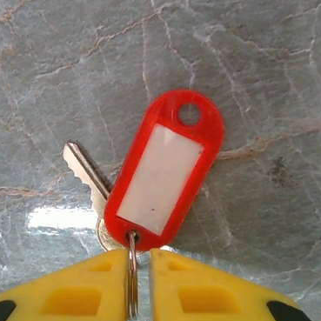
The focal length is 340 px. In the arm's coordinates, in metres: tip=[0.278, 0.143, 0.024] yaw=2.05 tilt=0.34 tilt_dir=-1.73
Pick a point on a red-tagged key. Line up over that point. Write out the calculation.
Red-tagged key: at (164, 168)
Spot straight below the gripper: (146, 252)
Gap right in the picture ≈ 0.004 m
Gap up in the picture ≈ 0.026 m
Picture right, in the arm's axes = (cos(yaw), sin(yaw)) = (cos(2.05), sin(2.05)) = (-0.461, 0.887)
Picture up, in the arm's axes = (-sin(yaw), cos(yaw)) = (-0.887, -0.461)
Move = gap right · picture right + gap up · picture up = 0.004 · (-0.461, 0.887) + 0.026 · (-0.887, -0.461) = (-0.025, -0.008) m
Target = tip + move = (0.278, 0.143) + (-0.025, -0.008) = (0.253, 0.135) m
Distance to move = √((-0.025)² + (-0.008)²) = 0.026 m
Lined up to begin with (within 0.02 m)? 0.026 ≥ 0.02, so no
